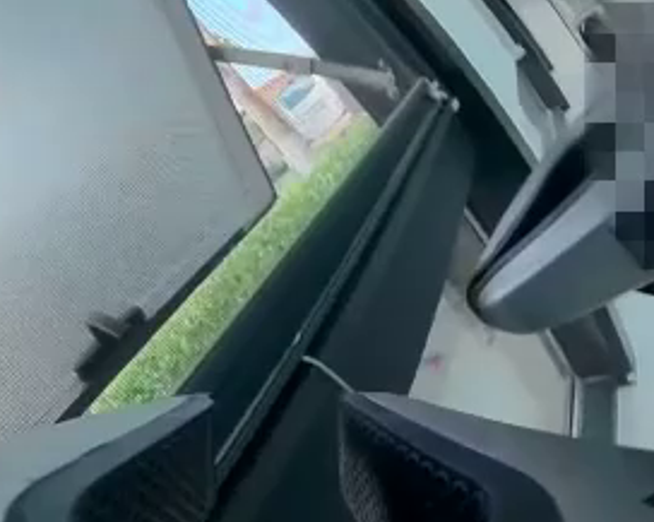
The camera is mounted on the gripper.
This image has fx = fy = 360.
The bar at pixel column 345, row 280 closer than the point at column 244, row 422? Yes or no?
no
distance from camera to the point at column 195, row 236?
roughly 54.6 centimeters
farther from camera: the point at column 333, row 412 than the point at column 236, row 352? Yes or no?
yes
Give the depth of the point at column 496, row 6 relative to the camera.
roughly 155.8 centimeters
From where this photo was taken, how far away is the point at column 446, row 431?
roughly 7.3 centimeters
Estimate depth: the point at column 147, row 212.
roughly 47.8 centimeters
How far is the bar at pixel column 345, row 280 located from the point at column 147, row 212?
roughly 38.8 centimeters
